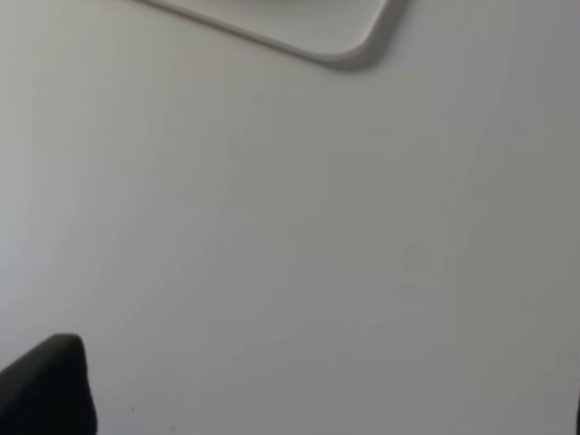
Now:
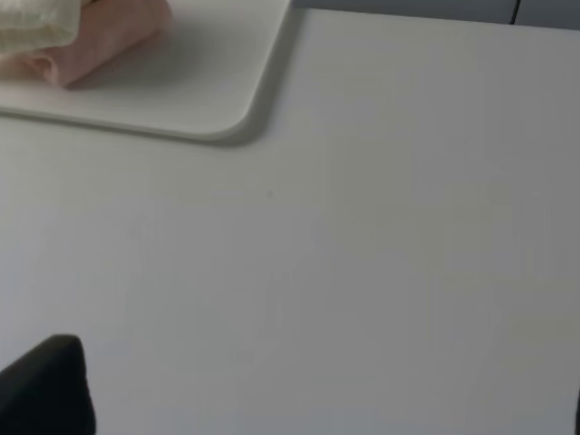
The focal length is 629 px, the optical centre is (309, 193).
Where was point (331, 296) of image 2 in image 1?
[418, 257]
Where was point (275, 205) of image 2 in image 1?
[379, 148]
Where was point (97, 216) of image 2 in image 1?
[202, 125]
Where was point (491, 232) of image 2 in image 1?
out of view
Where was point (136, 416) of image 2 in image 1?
[215, 337]
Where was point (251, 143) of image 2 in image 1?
[366, 71]
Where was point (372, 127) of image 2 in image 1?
[498, 75]
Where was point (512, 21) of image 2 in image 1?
out of view
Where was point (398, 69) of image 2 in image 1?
[542, 9]
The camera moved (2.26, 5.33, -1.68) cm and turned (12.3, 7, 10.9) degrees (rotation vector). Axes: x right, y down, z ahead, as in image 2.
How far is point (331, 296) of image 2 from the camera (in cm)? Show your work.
Match in image 1: (418, 257)
Lens distortion: small
Without the rotation = (418, 257) rotated by (-12.3, -7, -10.9) degrees = (367, 380)
Shift in y = 380 - 296 = 84 px
Pixels from centre = 380 - 193 = 187 px
Depth = (focal length * move down - pixels from centre * move ahead) / shift = (629 * 5.33 - 187 * (-1.68)) / 84 = (3352.57 - (-314.16)) / 84 = 3666.73 / 84 = 43.7 cm
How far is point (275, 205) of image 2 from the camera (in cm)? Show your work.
Match in image 1: (379, 148)
Lens distortion: small
Without the rotation = (379, 148) rotated by (-12.3, -7, -10.9) degrees = (305, 278)
Shift in y = 278 - 205 = 73 px
Pixels from centre = 278 - 193 = 85 px
Depth = (focal length * move down - pixels from centre * move ahead) / shift = (629 * 5.33 - 85 * (-1.68)) / 73 = (3352.57 - (-142.8)) / 73 = 3495.37 / 73 = 47.9 cm
